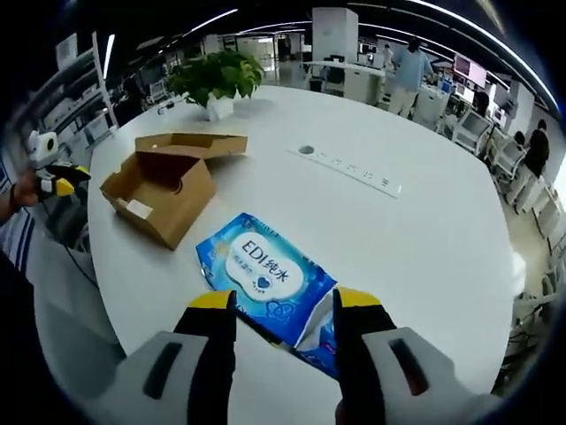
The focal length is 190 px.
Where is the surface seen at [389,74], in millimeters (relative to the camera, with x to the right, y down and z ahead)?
(1431, -1822, 1731)

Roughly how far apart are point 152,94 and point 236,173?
5.506 meters

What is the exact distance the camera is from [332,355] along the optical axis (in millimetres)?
148

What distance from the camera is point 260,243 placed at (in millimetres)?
254

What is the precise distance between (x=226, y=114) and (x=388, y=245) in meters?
0.727

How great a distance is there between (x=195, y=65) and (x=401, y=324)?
83.8 cm

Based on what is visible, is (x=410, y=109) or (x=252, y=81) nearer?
(x=252, y=81)

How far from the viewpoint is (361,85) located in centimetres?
222.1

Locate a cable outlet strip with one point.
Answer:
(349, 167)

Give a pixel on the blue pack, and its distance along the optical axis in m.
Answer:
(264, 274), 0.223 m

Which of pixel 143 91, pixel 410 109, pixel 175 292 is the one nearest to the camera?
pixel 175 292

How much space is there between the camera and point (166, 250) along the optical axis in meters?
0.290

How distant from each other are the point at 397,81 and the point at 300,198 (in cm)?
235.0

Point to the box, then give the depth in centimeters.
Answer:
(164,189), 39.5 centimeters

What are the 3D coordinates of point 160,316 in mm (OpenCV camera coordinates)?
(-193, 168, 209)

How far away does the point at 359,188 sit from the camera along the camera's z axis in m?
0.372

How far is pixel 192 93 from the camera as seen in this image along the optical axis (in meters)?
0.522

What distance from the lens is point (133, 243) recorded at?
0.972ft

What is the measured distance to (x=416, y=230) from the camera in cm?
29.4

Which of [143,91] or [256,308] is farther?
[143,91]
